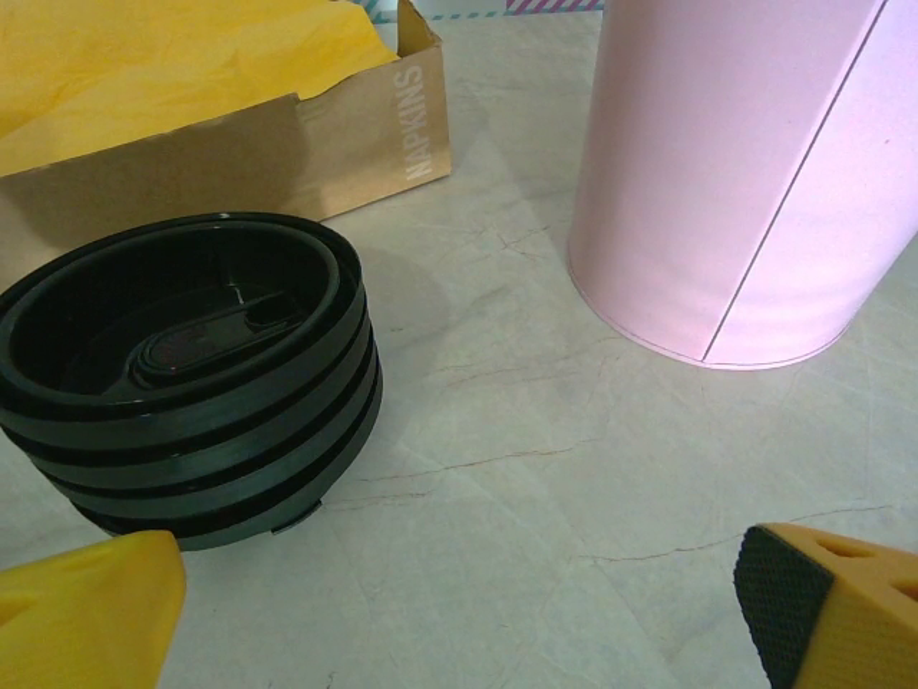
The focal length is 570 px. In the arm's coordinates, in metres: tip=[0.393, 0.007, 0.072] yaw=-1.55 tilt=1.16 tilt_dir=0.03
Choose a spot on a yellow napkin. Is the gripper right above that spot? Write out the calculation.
Yellow napkin: pixel (101, 75)
Spot straight below the gripper: (468, 645)
Offset right in the image: about -0.162 m
Offset up in the image: about 0.228 m
Image right, in the arm's axes = (cos(yaw), sin(yaw)) = (cos(-1.55), sin(-1.55)) = (0.021, -1.000)
Image up, in the arm's axes = (-sin(yaw), cos(yaw)) = (1.000, 0.021)
Move = offset right * image right + offset up * image up = -0.162 * (0.021, -1.000) + 0.228 * (1.000, 0.021) = (0.225, 0.167) m
New position = tip + move = (0.393, 0.007) + (0.225, 0.167) = (0.618, 0.174) m
Length of the move = sqrt(0.225^2 + 0.167^2) = 0.280 m
Lined up (within 0.02 m)? 0.280 >= 0.02, so no
